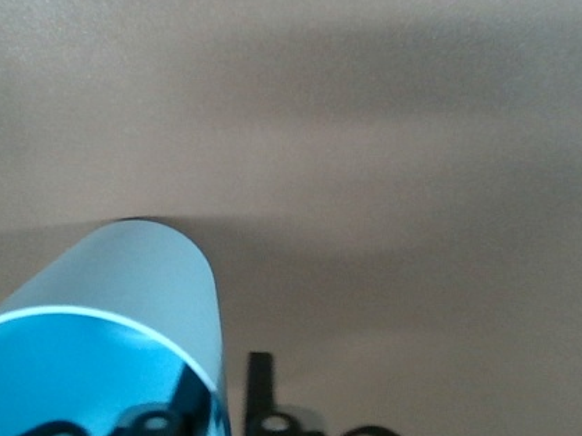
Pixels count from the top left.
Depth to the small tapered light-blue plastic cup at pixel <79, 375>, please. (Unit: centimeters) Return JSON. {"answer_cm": 18.8}
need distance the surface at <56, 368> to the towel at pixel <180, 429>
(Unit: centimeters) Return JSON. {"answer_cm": null}
